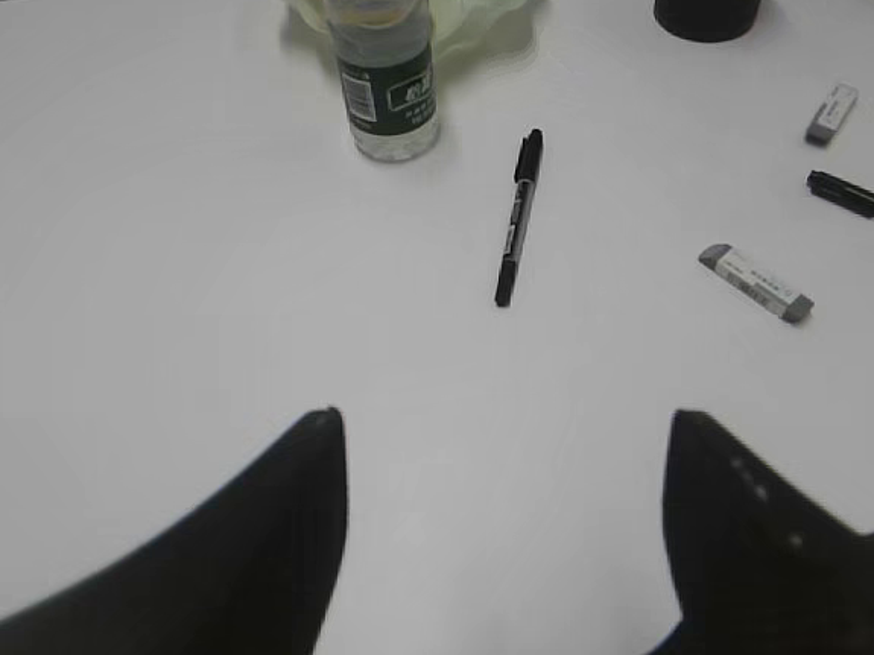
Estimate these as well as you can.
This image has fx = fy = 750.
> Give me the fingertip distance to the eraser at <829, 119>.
Approx. 447mm.
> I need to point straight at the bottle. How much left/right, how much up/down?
Left 66mm and up 62mm.
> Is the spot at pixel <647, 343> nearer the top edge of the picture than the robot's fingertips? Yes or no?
Yes.
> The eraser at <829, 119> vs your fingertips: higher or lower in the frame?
Higher.
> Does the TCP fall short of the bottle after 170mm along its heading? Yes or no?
Yes.
